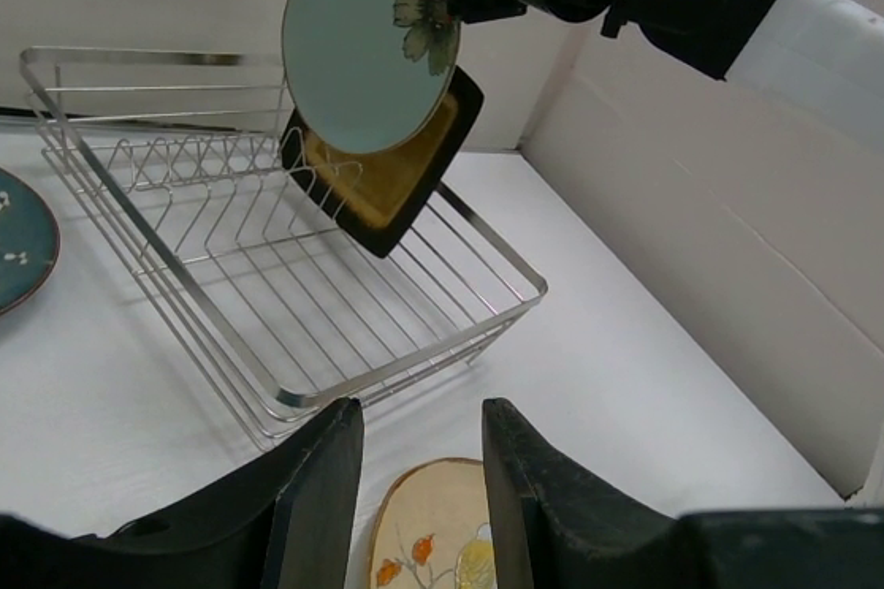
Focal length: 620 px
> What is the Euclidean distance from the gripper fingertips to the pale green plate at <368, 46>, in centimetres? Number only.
40.2
